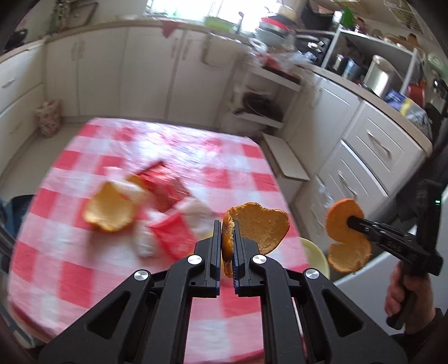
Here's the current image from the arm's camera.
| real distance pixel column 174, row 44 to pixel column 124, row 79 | 39.5 cm |
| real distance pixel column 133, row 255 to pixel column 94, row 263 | 5.9 cm |
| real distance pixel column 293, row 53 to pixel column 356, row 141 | 65.8 cm |
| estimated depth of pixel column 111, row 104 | 94.9 cm |
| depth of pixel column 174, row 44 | 75.6 cm |
